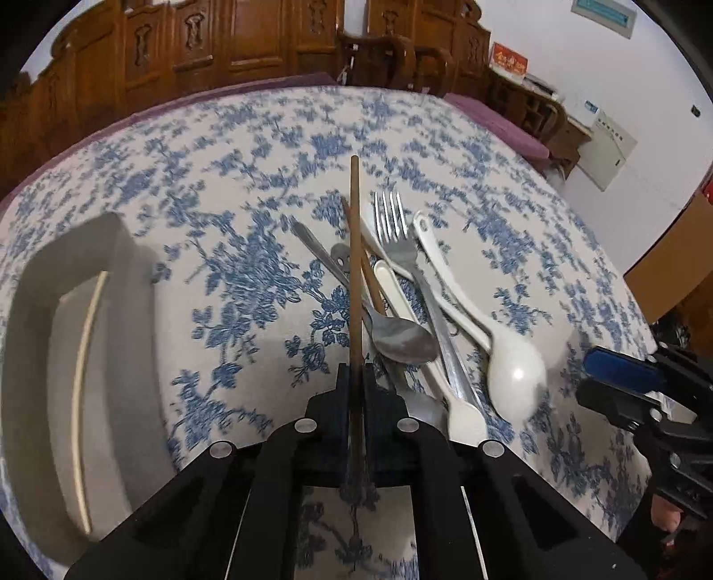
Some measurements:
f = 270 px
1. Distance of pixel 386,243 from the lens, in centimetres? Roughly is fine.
20cm
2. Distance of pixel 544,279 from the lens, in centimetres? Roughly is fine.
22cm
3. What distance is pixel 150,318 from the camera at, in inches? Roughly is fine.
6in
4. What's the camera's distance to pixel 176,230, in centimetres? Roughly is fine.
18cm
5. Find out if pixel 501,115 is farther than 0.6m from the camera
yes
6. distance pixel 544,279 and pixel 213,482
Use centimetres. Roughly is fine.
29cm
